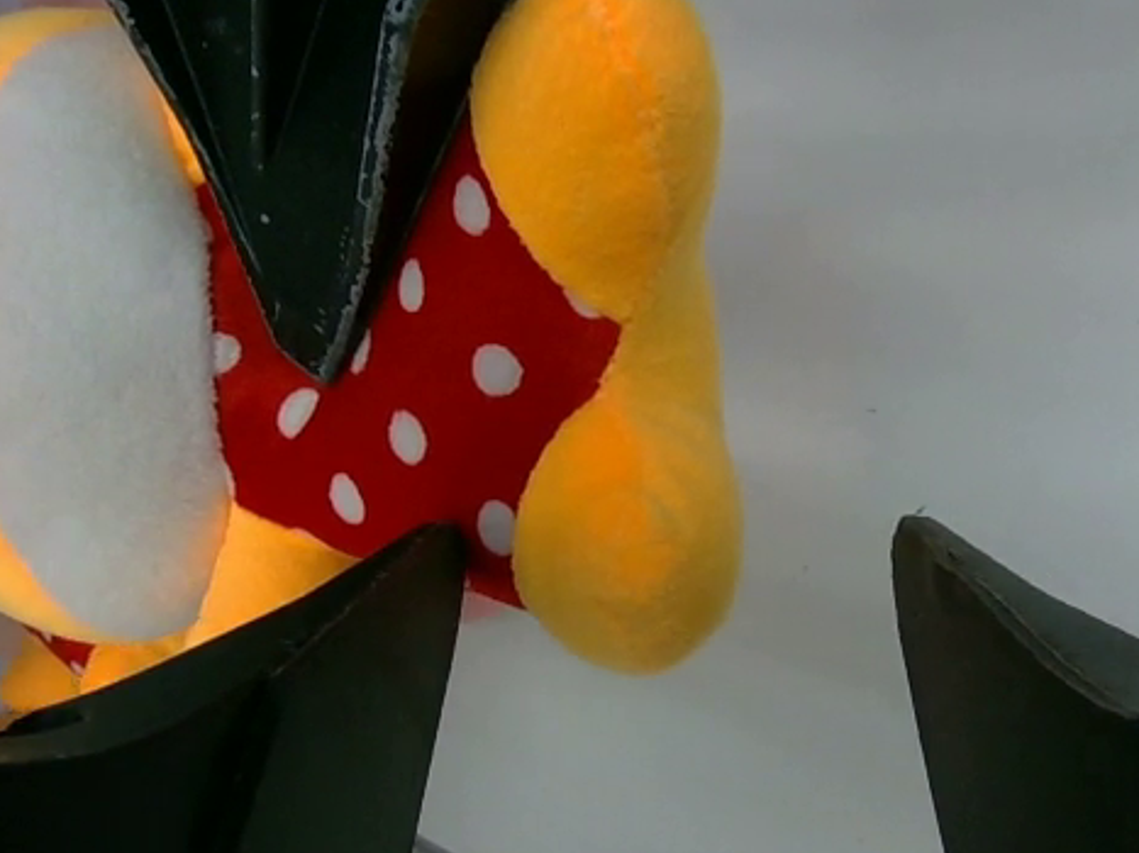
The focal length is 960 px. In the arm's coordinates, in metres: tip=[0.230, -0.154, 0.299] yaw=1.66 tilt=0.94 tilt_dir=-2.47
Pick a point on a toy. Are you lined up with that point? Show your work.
Toy: pixel (110, 456)
Spot straight below the gripper: (674, 545)
Gap right in the image ≈ -0.089 m
Gap up in the image ≈ 0.011 m
Image right, in the arm's axes = (cos(yaw), sin(yaw)) = (cos(1.66), sin(1.66)) = (-0.089, 0.996)
Image up, in the arm's axes = (-sin(yaw), cos(yaw)) = (-0.996, -0.089)
Move = gap right × image right + gap up × image up = -0.089 × (-0.089, 0.996) + 0.011 × (-0.996, -0.089) = (-0.003, -0.090) m
Target = tip + move = (0.230, -0.154) + (-0.003, -0.090) = (0.227, -0.244) m
Distance to move = √((-0.003)² + (-0.090)²) = 0.090 m
Lined up (within 0.02 m)? 0.090 ≥ 0.02, so no
